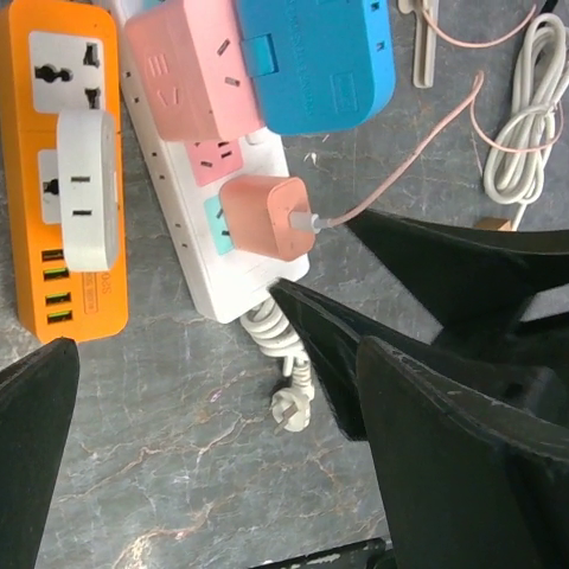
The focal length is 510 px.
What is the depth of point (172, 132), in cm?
24.6
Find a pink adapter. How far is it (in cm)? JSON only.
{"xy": [183, 36], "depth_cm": 20.4}
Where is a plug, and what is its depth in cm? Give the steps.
Location: (260, 198)
Endpoints: (267, 177), (267, 256)
Apparent size = 256 - 177 = 79 px
Real size ~ 4.2 cm
Depth = focal length * real size / apparent size = 510 * 4.2 / 79 = 27.1 cm
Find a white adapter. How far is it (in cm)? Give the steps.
Location: (85, 127)
Endpoints: (85, 111), (91, 271)
Apparent size = sqrt((91 - 85)**2 + (271 - 111)**2) = 160 px
Real size ~ 6.1 cm
Depth = focal length * real size / apparent size = 510 * 6.1 / 160 = 19.4 cm
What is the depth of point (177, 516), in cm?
36.6
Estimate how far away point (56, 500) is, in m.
0.31
